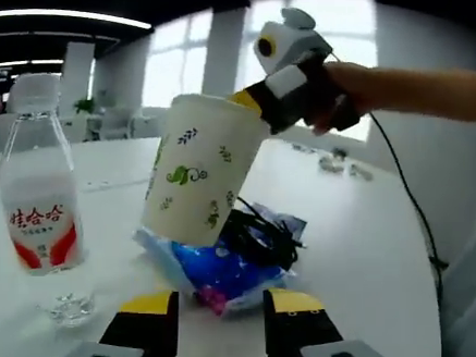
Before I do anything, I need to know how wide the paper cup at pixel (214, 137) is. [millimetres]

Looks like 53 mm.

Give me a length estimate for the paper cup at pixel (214, 137). [millimetres]

85 mm or so.

